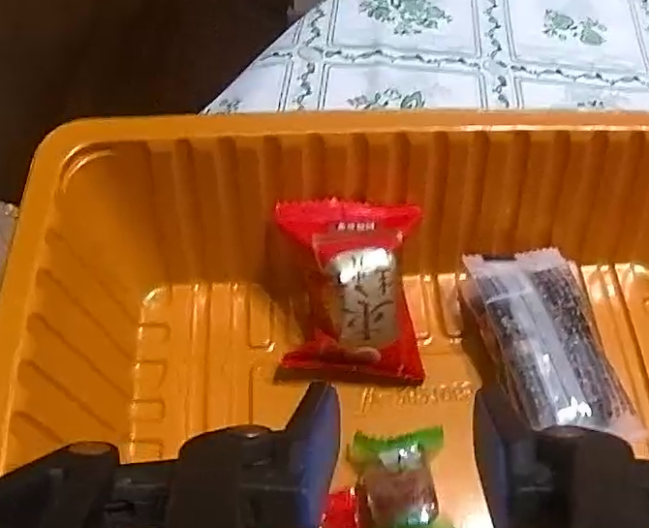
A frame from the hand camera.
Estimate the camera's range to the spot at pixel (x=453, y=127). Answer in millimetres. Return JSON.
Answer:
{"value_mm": 246}
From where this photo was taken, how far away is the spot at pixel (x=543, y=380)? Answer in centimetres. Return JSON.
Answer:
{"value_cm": 23.5}
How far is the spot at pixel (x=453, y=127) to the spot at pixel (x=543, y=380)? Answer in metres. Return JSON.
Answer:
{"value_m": 0.093}
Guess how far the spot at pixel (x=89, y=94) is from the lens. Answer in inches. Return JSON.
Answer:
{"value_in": 57.5}
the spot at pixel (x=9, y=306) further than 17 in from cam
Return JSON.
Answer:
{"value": false}
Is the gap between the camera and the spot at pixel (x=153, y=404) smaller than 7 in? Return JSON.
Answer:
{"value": false}
